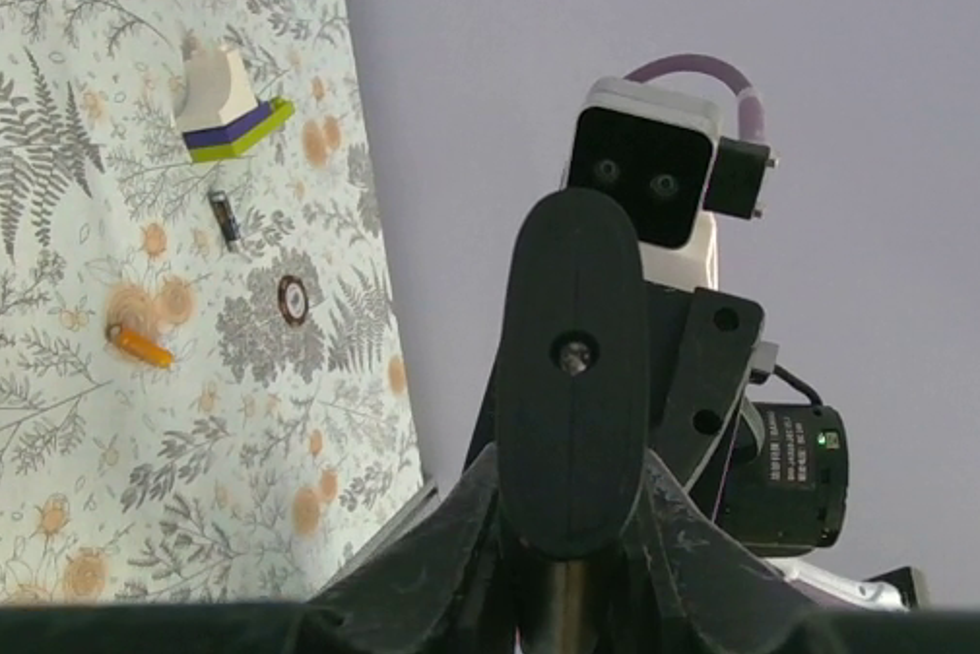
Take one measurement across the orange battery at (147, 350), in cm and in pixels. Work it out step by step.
True span ≈ 4.1 cm
Edge pixels: (106, 330), (171, 362)
Span in the image = √((171 - 106)² + (362 - 330)²) = 72 px
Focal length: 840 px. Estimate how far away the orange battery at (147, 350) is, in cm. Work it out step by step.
Depth = focal length · true span / span in the image = 840 · 4.1 / 72 = 47.8 cm
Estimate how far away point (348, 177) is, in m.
0.760
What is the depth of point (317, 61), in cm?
72.2
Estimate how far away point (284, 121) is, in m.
0.594
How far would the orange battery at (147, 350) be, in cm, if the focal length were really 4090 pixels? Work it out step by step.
Depth = focal length · true span / span in the image = 4090 · 4.1 / 72 = 232.9 cm
